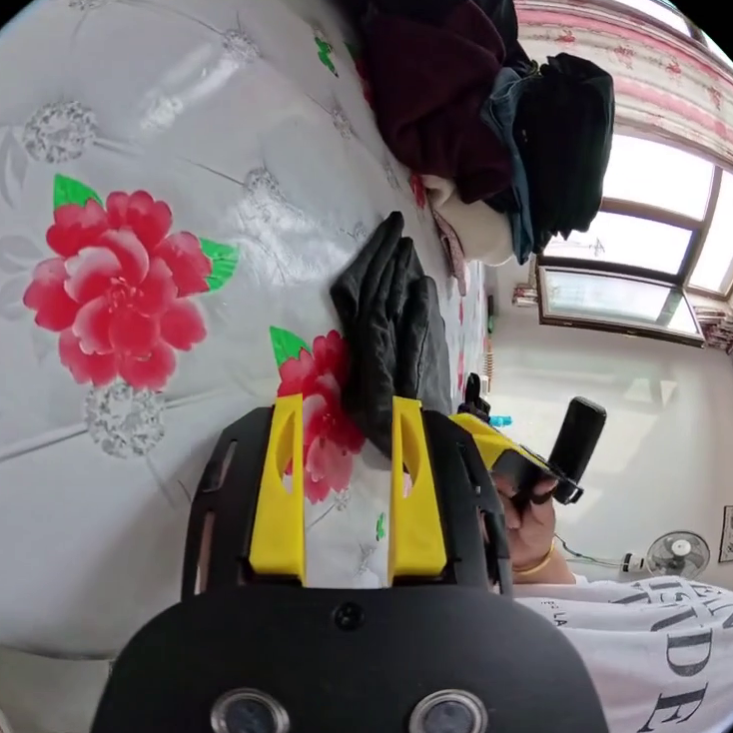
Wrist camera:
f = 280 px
Input: How far is pixel (330,394) from me, looking through this camera (metres)? Roughly is fine. Tell me briefly.
Output: 0.21 metres or so.
Input: Give me the depth of pixel (344,166). (in metres) Roughly is fine. Tell me briefly.
Output: 0.22 metres, roughly.
Input: For this image, determine the depth of pixel (159,500). (in metres) Roughly is fine. Tell me briefly.
Output: Maybe 0.09 metres.
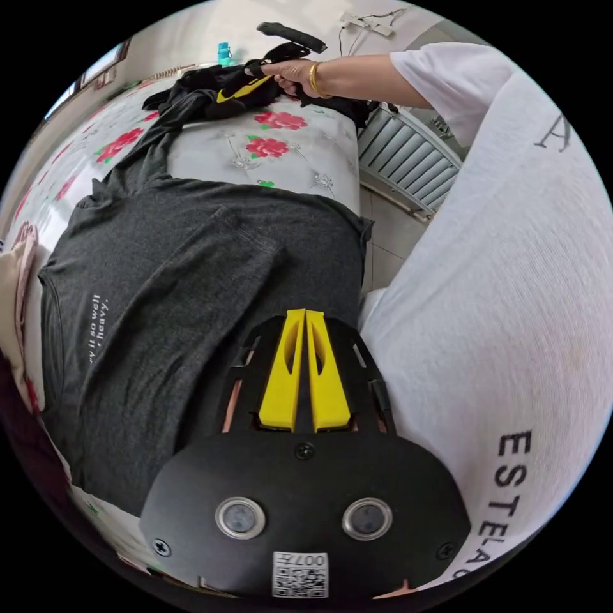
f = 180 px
Input: How far is the gray lettered long sleeve at (191,306) from me, looking through this camera (metres)? Roughly is fine. Tell me briefly.
Output: 0.16 metres or so.
Input: Give me the depth of pixel (195,356). (in metres) Roughly is fine. Tell me briefly.
Output: 0.15 metres, roughly.
Input: For this image, determine the depth of pixel (205,322). (in metres) Roughly is fine. Tell me briefly.
Output: Maybe 0.16 metres.
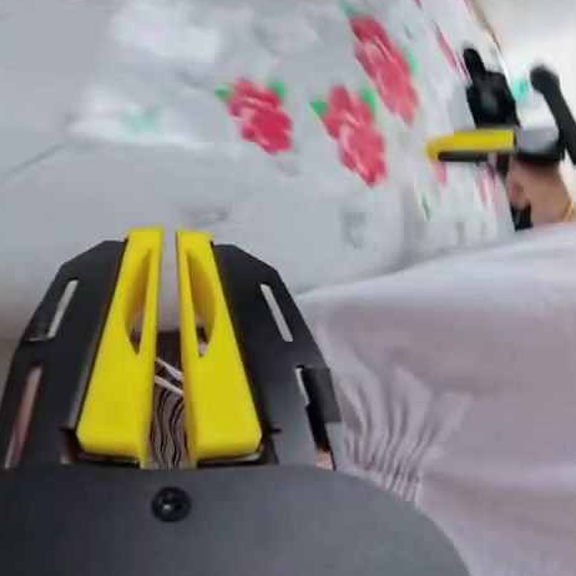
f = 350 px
Input: How far is pixel (323,77) from me, looking through this camera (metres)? Roughly is fine. Tell me briefly.
Output: 0.23 metres or so.
Input: Give me the depth of pixel (312,71). (in metres) Roughly is fine. Tell me briefly.
Output: 0.23 metres, roughly.
Input: For this image, determine the depth of pixel (331,119). (in metres) Roughly is fine. Tell me briefly.
Output: Maybe 0.23 metres.
